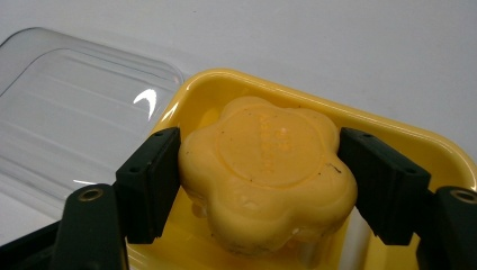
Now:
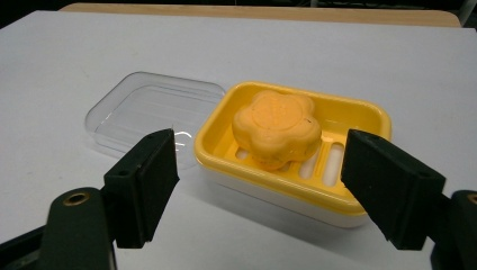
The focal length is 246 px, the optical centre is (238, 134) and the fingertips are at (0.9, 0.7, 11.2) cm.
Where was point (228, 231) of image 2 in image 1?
out of view
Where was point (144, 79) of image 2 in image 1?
[52, 38]
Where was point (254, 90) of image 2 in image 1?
[231, 88]
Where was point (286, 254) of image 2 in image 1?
out of view
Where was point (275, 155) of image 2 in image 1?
[261, 244]
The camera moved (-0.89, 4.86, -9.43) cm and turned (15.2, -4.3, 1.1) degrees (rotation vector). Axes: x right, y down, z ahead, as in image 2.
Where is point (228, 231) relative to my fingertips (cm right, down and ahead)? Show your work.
In image 1: out of view, so can't triangulate
Estimated depth ≈ 17.2 cm
Right of the camera = (x − centre x) × depth ÷ focal length = (228 − 238) × 17.2 ÷ 246 = -0.7 cm
Down from the camera = (y − centre y) × depth ÷ focal length = (231 − 134) × 17.2 ÷ 246 = 6.8 cm
From the fingertips = (right, down, depth) − fingertips = (-0.7, 6.8, 17.2) − (0.9, 0.7, 11.2) = (-1.6, 6.1, 6.0) cm
Between the fingers? no
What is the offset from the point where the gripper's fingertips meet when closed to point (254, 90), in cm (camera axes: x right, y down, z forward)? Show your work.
In image 1: (231, 88)
Lens distortion: small
With the camera's turn undone = (231, 88) rotated by (-15.2, 4.3, -1.1) degrees = (249, 154)
Parallax in y = 154 − 90 = 64 px
Pixels from centre = 154 − 134 = 20 px
Depth = (focal length × move down − pixels from centre × move ahead) ÷ parallax = (246 × 4.86 − 20 × (-9.43)) ÷ 64 = (1195.56 − (-188.6)) ÷ 64 = 1384.16 ÷ 64 = 21.6 cm
Right of the camera = (x − centre x) × depth ÷ focal length = (254 − 238) × 21.6 ÷ 246 = 1.4 cm
Down from the camera = (y − centre y) × depth ÷ focal length = (90 − 134) × 21.6 ÷ 246 = -3.9 cm
From the fingertips = (right, down, depth) − fingertips = (1.4, -3.9, 21.6) − (0.9, 0.7, 11.2) = (0.5, -4.6, 10.4) cm
Between the fingers? no
